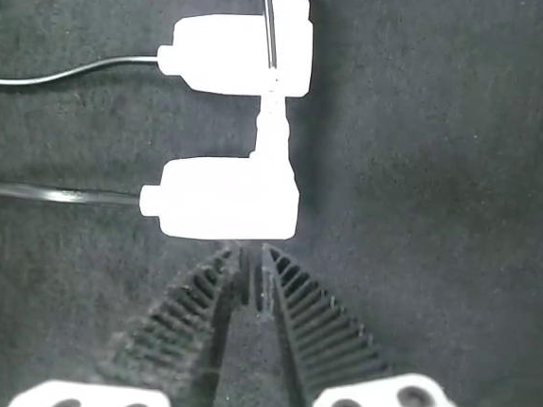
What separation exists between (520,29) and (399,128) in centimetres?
6.1

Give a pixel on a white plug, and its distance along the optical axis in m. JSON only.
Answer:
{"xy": [222, 203], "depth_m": 0.153}

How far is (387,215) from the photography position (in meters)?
0.180

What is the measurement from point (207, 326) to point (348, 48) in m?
0.127

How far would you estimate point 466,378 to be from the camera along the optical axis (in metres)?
0.185

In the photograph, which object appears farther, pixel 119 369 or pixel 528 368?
pixel 528 368

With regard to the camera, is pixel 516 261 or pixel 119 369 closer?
pixel 119 369

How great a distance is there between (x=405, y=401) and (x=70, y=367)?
0.534 ft

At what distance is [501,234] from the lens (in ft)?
0.586

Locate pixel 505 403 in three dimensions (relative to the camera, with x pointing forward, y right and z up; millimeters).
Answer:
(185, 101, -87)

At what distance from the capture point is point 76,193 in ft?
0.594

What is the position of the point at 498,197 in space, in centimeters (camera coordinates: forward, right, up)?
(17.7, 9.4, 0.3)

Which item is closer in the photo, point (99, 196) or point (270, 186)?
point (270, 186)

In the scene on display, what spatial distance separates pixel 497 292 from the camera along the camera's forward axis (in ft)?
0.593

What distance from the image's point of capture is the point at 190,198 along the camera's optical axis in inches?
6.10

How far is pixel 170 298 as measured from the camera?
0.346 ft

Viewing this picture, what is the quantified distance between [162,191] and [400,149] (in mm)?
97

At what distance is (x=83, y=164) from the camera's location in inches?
7.16
